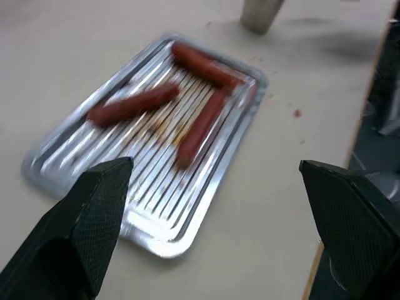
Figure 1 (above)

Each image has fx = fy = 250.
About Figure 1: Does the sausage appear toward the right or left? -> left
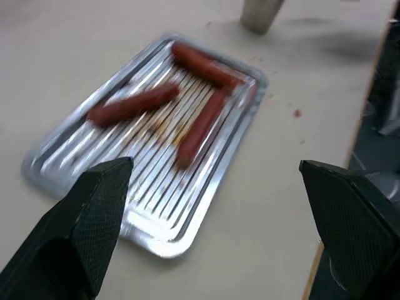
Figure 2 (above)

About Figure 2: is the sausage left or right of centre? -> left
